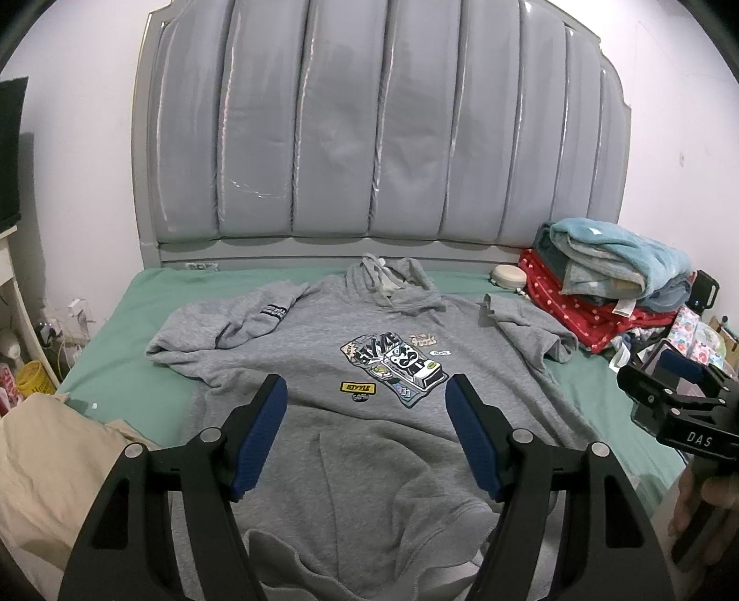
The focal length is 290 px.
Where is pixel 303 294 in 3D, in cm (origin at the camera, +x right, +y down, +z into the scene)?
(-12.4, -1.2, 53.2)

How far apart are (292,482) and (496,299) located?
452 mm

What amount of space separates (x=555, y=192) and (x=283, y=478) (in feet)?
2.720

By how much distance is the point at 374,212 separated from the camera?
1.928 ft

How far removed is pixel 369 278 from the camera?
532 millimetres

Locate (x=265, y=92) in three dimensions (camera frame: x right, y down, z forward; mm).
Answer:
(-200, -401, 420)

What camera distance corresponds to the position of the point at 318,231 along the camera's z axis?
1.929 ft

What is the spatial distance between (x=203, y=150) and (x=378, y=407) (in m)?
0.563

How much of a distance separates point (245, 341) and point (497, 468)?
1.286 feet

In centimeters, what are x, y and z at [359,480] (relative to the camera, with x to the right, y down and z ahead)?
(-0.9, 16.7, 22.9)

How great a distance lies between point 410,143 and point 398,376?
0.452 m

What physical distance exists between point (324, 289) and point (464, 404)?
0.474 metres

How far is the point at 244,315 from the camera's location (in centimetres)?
44.1

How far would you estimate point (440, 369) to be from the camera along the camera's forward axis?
0.391m

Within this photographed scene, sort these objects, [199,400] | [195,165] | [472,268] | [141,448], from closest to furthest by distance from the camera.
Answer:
[141,448] → [199,400] → [195,165] → [472,268]

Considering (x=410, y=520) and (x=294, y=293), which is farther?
(x=294, y=293)

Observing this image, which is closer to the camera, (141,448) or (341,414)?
(141,448)

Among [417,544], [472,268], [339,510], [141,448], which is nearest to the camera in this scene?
[141,448]

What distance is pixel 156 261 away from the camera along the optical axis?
540 mm

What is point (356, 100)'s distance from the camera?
46.3cm

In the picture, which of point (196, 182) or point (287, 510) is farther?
point (196, 182)

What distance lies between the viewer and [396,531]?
0.185 metres

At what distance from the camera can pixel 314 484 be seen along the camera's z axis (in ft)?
0.727
